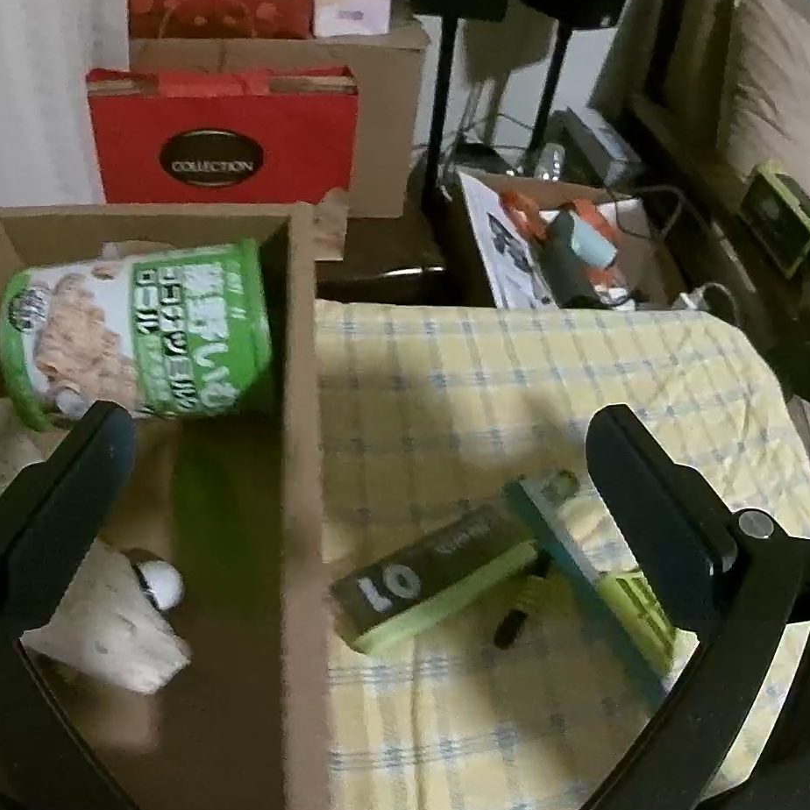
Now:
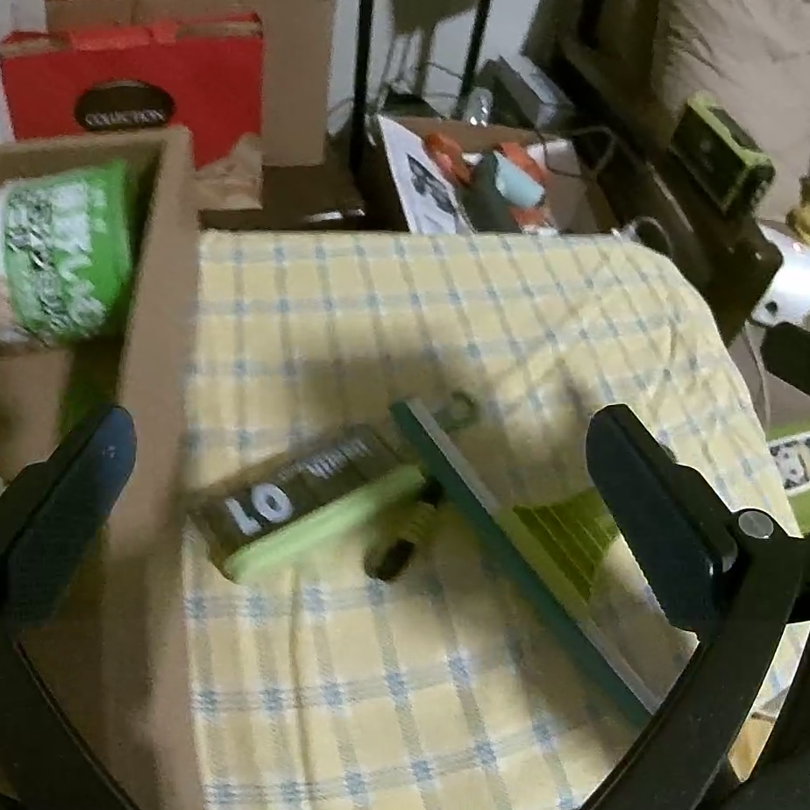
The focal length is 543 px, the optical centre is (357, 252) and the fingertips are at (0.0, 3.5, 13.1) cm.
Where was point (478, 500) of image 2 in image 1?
[579, 569]
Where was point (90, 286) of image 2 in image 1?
[225, 371]
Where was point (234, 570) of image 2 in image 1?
[365, 645]
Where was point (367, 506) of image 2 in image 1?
[487, 581]
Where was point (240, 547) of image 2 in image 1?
[374, 625]
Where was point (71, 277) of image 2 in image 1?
[206, 363]
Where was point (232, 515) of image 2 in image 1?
[364, 592]
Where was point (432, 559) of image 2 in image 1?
[541, 627]
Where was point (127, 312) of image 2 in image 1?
[279, 409]
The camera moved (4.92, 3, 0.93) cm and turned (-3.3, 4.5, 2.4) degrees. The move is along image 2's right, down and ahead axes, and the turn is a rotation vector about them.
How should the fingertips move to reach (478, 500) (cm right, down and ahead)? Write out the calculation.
In image 1: (579, 569)
Lens distortion: too large to triangulate
Depth by eye ≈ 24.7 cm
Right of the camera ≈ 6.0 cm
Down from the camera ≈ 12.4 cm
From the fingertips = (right, down, depth) - fingertips = (6.0, 12.4, 24.7) - (0.0, 3.5, 13.1) = (6.0, 8.9, 11.6) cm
Would closing now pinch that exact spot? no
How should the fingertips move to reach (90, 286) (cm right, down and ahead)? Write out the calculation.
In image 1: (225, 371)
Lens distortion: too large to triangulate
Depth by eye ≈ 24.0 cm
Right of the camera ≈ -12.9 cm
Down from the camera ≈ 1.6 cm
From the fingertips = (right, down, depth) - fingertips = (-12.9, 1.6, 24.0) - (0.0, 3.5, 13.1) = (-12.9, -1.9, 10.9) cm
Would closing now pinch that exact spot? no
